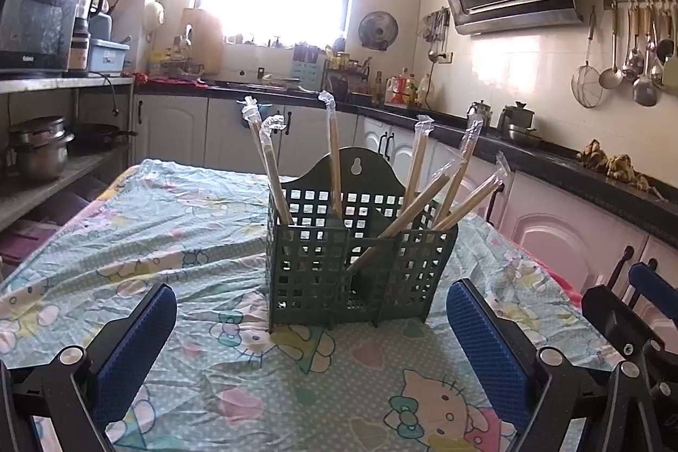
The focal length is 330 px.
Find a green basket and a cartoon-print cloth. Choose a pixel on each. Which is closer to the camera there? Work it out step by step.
Green basket: pixel (311, 288), depth ≈ 28.8 cm
Cartoon-print cloth: pixel (362, 434), depth ≈ 18.7 cm
Comparison: 18.7 < 28.8
Answer: cartoon-print cloth
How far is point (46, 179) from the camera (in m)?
0.871
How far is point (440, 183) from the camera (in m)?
0.239
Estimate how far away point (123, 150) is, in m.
1.508
